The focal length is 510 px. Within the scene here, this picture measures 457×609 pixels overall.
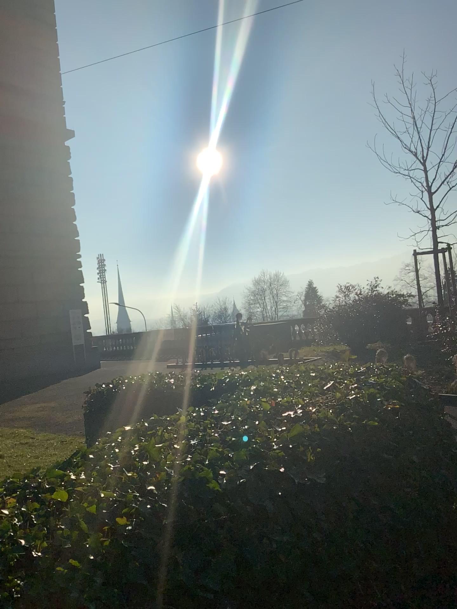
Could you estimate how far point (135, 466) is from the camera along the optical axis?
1636mm

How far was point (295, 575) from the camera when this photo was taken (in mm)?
1454

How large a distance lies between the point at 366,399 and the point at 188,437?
1042 mm

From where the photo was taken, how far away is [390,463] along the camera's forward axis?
216cm

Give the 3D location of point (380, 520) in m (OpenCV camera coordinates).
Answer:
(0.57, 0.83, 1.87)

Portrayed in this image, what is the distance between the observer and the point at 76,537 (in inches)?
45.9

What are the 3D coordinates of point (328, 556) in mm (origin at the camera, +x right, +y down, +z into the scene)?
(327, 838, 1637)

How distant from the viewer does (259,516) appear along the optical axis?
1.49m

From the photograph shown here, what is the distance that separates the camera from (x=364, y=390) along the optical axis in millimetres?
2680

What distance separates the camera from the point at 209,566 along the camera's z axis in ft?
4.10

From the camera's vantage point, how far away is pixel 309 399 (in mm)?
2381

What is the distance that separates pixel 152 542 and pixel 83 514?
0.61 feet

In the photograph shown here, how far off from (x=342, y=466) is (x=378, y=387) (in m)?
0.93

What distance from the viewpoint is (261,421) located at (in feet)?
6.71

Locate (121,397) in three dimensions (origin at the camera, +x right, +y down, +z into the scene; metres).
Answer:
(-0.96, 0.90, 4.58)
